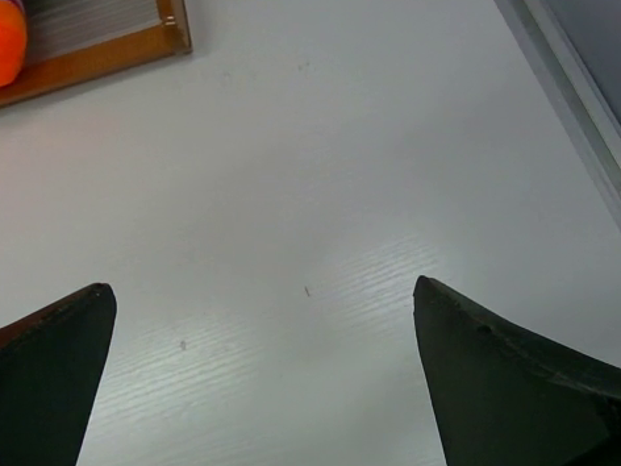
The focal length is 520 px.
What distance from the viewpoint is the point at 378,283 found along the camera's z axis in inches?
13.32

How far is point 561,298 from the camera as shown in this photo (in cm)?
32.5

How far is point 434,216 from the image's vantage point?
344 millimetres

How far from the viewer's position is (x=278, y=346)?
1.102 feet

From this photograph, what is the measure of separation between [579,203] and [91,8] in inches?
15.15

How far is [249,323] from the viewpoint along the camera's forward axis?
1.119 ft

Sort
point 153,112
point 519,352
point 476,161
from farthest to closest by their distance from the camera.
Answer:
point 153,112, point 476,161, point 519,352

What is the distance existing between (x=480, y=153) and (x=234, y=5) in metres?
0.215

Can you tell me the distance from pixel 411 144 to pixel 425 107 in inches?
1.14

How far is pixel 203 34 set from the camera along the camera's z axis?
1.290ft

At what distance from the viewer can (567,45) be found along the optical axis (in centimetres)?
37.2

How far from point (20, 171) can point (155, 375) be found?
0.191 metres

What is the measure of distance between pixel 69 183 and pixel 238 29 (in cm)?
17.3

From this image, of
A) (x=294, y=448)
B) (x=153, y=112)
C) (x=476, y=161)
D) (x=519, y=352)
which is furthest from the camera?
(x=153, y=112)

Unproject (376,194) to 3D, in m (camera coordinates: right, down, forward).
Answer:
(0.044, -0.026, 0.352)

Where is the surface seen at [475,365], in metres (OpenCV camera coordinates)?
(0.033, 0.026, 0.105)

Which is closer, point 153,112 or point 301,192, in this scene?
point 301,192

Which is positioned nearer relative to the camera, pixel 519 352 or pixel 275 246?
pixel 519 352

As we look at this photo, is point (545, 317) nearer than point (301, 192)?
Yes

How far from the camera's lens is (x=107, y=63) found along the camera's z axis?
37.4 cm

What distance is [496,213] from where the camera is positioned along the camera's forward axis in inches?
13.41

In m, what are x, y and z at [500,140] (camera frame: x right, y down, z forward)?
(0.126, -0.062, 0.351)

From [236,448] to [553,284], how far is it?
8.70 inches
